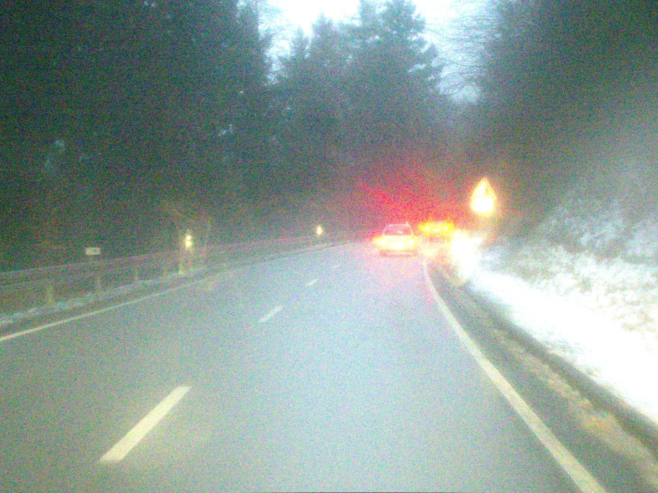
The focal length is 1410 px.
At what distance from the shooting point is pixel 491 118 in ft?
148

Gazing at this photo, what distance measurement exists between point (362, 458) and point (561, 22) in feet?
121

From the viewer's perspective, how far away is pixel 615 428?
10293 mm

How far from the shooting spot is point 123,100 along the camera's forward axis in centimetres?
4534

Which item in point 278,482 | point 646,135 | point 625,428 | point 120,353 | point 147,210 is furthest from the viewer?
point 147,210

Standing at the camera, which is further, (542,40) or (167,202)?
(167,202)

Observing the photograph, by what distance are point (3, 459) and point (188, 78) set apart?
40.3 meters

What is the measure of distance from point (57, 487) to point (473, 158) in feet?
125

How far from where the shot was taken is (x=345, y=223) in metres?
79.8

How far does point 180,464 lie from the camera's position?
871 cm

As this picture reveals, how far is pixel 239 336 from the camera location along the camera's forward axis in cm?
1794

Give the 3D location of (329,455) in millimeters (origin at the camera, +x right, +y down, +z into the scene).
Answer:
(2, 1347, 9122)

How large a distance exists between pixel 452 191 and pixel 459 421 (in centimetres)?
3510

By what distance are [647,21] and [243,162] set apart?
36.9 m

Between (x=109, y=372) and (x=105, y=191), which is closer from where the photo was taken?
(x=109, y=372)

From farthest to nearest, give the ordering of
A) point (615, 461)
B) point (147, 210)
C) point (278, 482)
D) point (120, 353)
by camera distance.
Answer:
point (147, 210) > point (120, 353) > point (615, 461) > point (278, 482)

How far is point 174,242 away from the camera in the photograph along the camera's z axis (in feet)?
156

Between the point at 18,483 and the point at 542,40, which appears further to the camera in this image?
the point at 542,40

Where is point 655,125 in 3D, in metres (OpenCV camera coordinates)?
(6.69, -2.46, 28.73)

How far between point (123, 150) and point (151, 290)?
63.5ft

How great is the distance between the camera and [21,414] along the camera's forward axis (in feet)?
35.5

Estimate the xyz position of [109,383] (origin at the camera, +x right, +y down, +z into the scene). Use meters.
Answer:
(-2.02, 1.25, 12.97)

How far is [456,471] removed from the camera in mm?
8714
